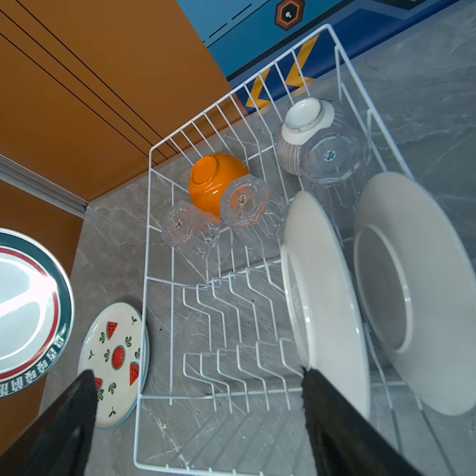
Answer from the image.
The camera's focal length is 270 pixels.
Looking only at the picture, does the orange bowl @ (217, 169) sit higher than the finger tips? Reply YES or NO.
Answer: YES.
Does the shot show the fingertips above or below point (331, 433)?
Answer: In the shot, the fingertips are above point (331, 433).
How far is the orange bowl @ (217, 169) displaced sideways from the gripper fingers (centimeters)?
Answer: Best guess: 3.4 cm to the right.
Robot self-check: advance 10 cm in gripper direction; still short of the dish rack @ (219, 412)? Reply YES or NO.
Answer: YES
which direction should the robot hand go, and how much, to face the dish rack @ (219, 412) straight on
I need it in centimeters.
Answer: You'd go 3.2 cm to the right and 28.9 cm down.
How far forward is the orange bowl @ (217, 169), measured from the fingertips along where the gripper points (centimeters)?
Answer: 36.4 cm forward.
